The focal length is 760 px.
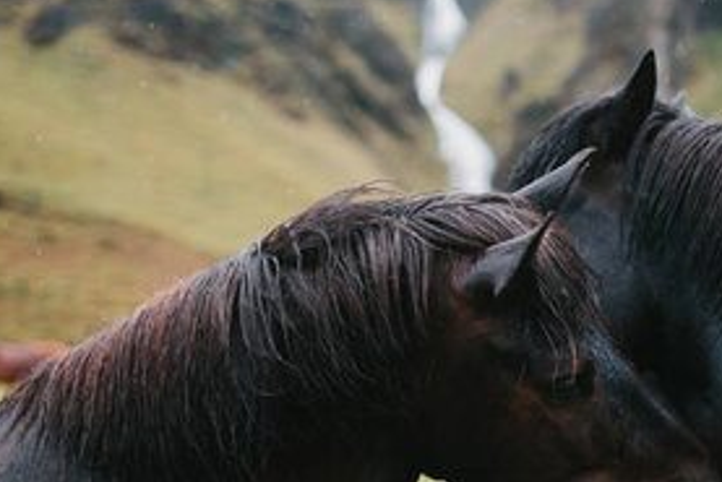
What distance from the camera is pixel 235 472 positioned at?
2041mm

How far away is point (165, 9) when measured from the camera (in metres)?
64.6

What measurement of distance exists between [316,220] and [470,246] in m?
0.44

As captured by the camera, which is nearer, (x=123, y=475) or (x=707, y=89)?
(x=123, y=475)

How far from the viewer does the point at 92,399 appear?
2105mm

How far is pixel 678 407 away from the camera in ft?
7.94

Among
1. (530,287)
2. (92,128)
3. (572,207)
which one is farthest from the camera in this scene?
(92,128)

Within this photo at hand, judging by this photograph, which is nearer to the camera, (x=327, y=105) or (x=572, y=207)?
(x=572, y=207)

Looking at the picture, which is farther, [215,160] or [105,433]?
[215,160]

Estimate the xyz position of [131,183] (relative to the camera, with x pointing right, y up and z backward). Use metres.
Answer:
(-12.67, 3.21, -45.56)

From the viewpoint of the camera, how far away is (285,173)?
5595cm

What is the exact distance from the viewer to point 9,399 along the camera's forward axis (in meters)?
2.31

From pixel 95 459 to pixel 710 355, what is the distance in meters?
1.79

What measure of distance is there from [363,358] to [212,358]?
0.38 m

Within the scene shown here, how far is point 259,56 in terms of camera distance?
71.1 meters

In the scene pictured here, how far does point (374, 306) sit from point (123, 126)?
5302 cm

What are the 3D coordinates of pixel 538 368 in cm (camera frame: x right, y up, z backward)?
(49, -35, -204)

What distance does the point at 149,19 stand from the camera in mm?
63049

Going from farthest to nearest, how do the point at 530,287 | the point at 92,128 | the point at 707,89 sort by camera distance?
the point at 707,89
the point at 92,128
the point at 530,287

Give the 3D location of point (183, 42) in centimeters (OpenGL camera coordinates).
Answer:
(-1400, 1610, -6507)

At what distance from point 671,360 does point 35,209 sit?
36.5m

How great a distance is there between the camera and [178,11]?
65843 mm

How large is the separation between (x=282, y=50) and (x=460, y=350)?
74.9 meters
